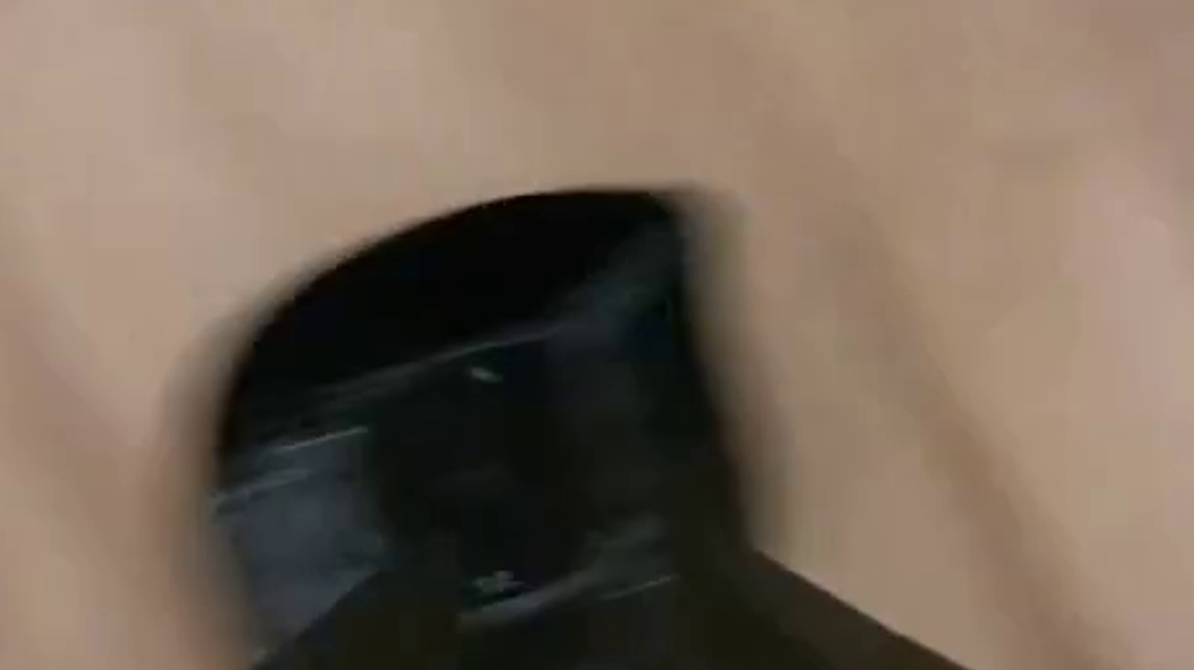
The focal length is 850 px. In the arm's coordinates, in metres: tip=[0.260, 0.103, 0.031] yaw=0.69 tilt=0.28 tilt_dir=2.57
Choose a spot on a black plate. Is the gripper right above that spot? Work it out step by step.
Black plate: at (465, 470)
Going straight down, the gripper lands at: (577, 533)
Error right in the picture: about -0.017 m
Error up in the picture: about 0.009 m
Picture right, in the arm's axes = (cos(yaw), sin(yaw)) = (cos(0.69), sin(0.69)) = (0.771, 0.637)
Picture up, in the arm's axes = (-sin(yaw), cos(yaw)) = (-0.637, 0.771)
Move = error right * picture right + error up * picture up = -0.017 * (0.771, 0.637) + 0.009 * (-0.637, 0.771) = (-0.019, -0.004) m
Goal = tip + move = (0.260, 0.103) + (-0.019, -0.004) = (0.241, 0.099) m
Length of the move = sqrt((-0.019)^2 + (-0.004)^2) = 0.019 m
Lined up (within 0.02 m)? 0.019 < 0.02, so yes
